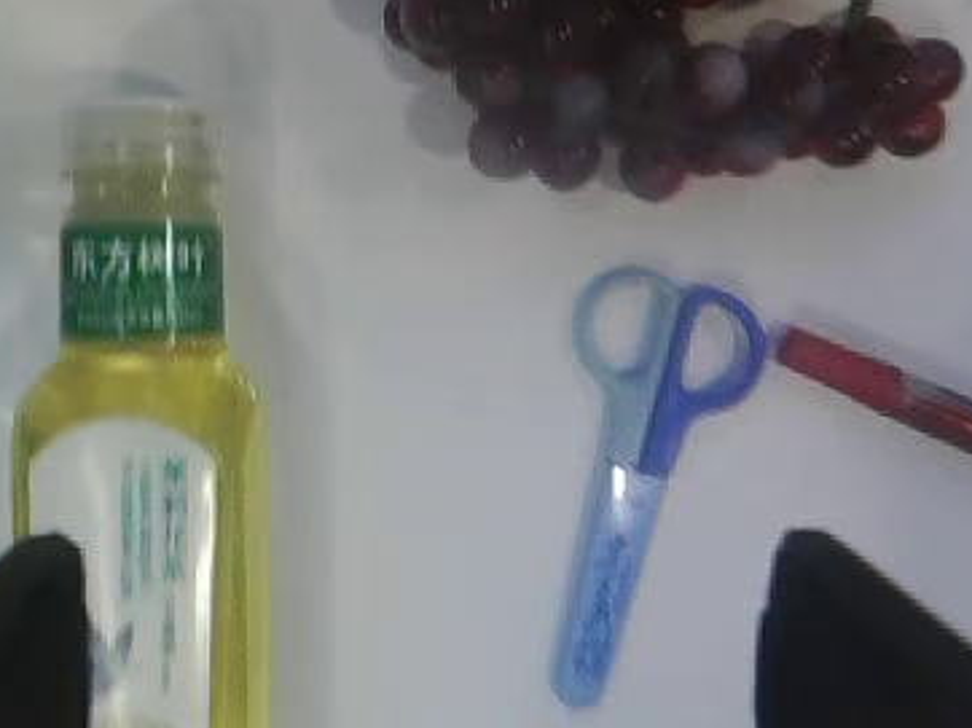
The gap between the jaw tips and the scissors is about 10.3 inches.
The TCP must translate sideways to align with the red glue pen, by 5.4 inches right.
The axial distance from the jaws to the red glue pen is 9.2 inches.
